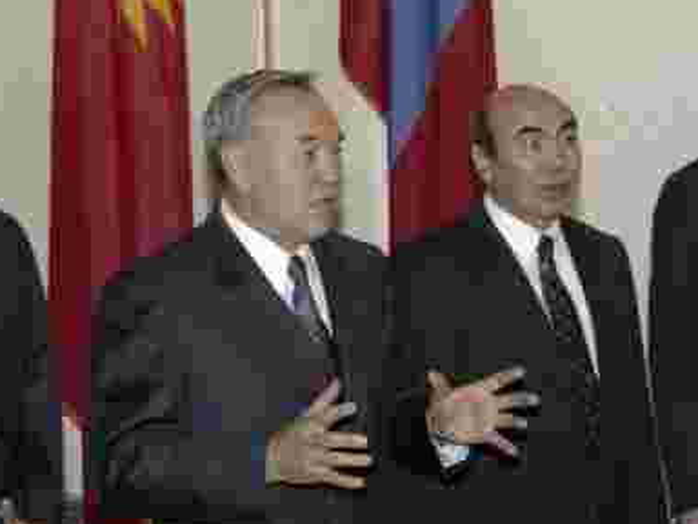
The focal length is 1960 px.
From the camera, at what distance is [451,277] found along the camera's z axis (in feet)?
11.2

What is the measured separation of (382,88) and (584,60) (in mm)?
1451

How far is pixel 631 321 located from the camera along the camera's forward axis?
11.8 ft

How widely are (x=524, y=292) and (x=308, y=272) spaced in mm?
624

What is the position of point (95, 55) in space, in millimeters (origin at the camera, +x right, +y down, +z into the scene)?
(-539, -439, 4182)

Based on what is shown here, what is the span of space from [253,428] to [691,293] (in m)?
1.36

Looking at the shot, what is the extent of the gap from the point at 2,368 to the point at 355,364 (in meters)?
0.50

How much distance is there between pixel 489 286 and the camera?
3402 millimetres

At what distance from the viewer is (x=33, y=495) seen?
288 centimetres

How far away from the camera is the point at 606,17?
19.2 feet

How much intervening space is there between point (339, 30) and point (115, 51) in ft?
3.56

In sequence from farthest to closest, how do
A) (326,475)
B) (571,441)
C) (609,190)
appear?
(609,190), (571,441), (326,475)

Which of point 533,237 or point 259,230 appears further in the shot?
point 533,237

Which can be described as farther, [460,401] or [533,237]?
[533,237]

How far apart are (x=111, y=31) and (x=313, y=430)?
6.01 ft

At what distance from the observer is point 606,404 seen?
11.5ft

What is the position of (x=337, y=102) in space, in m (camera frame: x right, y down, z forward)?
(-0.03, -0.45, 5.54)

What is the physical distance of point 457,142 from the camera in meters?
4.44

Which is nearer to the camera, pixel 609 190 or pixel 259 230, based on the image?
pixel 259 230

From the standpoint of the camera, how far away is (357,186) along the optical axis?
18.1ft

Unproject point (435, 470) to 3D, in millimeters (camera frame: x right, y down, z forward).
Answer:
(128, 307, 2899)

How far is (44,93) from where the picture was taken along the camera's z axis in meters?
5.11

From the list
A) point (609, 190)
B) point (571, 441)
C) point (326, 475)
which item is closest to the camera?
point (326, 475)
